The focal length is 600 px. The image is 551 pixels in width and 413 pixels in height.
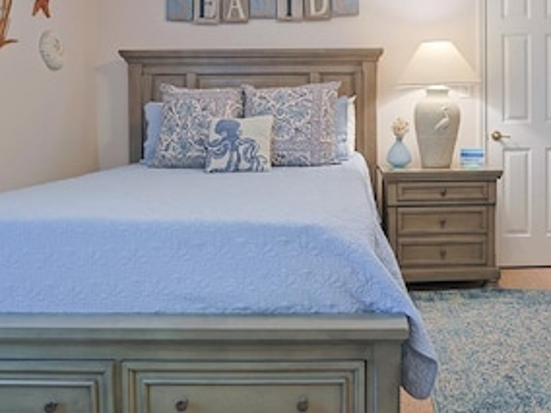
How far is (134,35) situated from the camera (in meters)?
4.12

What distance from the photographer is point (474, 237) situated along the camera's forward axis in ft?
11.6

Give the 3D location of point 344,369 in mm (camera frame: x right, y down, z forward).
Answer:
(200, 446, 1684)

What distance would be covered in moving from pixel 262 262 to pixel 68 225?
58 centimetres

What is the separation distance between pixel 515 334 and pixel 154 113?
2409mm

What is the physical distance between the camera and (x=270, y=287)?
1756 mm

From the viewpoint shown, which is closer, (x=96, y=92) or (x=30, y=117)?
(x=30, y=117)

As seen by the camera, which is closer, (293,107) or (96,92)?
(293,107)

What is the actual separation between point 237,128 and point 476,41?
1828 mm

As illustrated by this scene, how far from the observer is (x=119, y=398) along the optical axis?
1796 millimetres

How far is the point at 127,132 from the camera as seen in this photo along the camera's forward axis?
419 cm

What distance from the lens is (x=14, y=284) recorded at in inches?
73.2

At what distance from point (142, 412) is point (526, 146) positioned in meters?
3.12

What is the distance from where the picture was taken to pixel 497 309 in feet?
10.5

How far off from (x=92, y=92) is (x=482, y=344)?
2.95 metres

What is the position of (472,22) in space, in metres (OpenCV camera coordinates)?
(1.34, -1.25, 3.80)

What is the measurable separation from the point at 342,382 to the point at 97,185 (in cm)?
143

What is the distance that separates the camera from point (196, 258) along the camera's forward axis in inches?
70.6

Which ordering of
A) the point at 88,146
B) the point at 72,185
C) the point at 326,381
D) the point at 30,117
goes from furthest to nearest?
the point at 88,146 > the point at 30,117 > the point at 72,185 > the point at 326,381

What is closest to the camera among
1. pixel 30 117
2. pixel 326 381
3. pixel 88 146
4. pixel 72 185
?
pixel 326 381

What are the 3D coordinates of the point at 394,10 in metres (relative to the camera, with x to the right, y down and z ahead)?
(0.81, -1.33, 3.86)

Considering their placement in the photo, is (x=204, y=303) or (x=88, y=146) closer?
(x=204, y=303)

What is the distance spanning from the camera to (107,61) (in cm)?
416
